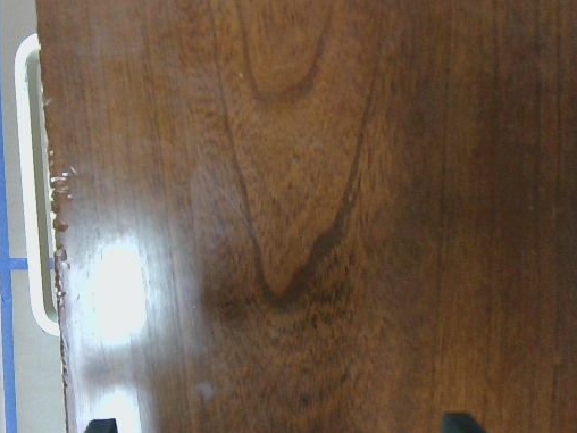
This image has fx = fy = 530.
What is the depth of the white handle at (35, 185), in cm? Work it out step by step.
Physical span ~ 16.0 cm
Edge pixels: (25, 38), (45, 330)
Span in the image = sqrt((45 - 25)**2 + (330 - 38)**2) = 293 px
Distance from the camera = focal length * physical span / span in the image = 530 * 16.0 / 293 = 28.9 cm
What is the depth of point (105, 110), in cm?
23.0
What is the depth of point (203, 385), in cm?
23.7
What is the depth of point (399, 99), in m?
0.226
